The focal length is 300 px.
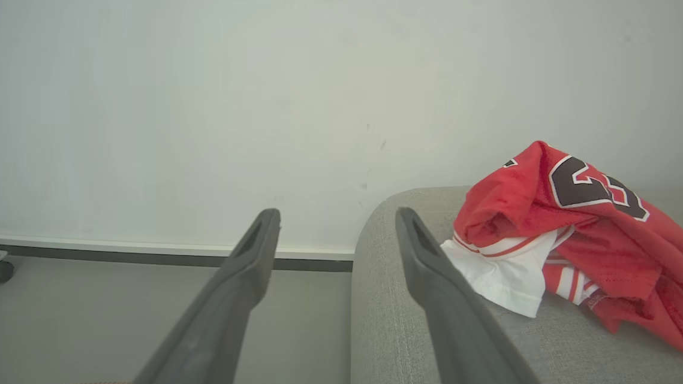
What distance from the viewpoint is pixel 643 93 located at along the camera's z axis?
1.528ft

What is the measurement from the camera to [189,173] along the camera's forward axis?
2.018 feet

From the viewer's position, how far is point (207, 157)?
0.59m

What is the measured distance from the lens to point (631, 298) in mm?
198

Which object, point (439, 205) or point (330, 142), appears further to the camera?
point (330, 142)

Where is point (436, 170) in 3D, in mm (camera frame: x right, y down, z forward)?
(187, -42, 572)

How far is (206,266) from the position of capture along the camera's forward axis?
73.4 cm

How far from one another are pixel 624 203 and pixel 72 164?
90.5 cm

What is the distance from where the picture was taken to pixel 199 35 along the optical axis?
1.598 feet

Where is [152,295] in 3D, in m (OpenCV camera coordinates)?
(-0.447, 0.245, 0.676)

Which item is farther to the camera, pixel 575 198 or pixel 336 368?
pixel 336 368

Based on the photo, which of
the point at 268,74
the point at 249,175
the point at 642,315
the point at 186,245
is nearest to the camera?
the point at 642,315

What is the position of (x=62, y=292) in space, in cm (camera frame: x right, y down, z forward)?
(-67.4, 24.0, 67.5)

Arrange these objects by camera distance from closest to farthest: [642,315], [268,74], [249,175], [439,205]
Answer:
[642,315]
[439,205]
[268,74]
[249,175]

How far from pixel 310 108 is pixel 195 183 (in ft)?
0.98

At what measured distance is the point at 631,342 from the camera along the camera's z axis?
20.4cm

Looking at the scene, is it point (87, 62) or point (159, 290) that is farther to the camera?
point (159, 290)

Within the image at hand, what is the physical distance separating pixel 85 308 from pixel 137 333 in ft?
0.53

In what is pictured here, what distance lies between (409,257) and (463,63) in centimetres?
48.2

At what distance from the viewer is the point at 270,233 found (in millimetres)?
103

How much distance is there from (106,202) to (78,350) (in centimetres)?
31.5

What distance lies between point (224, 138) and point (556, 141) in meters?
0.62

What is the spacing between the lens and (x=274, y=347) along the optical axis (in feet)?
1.88
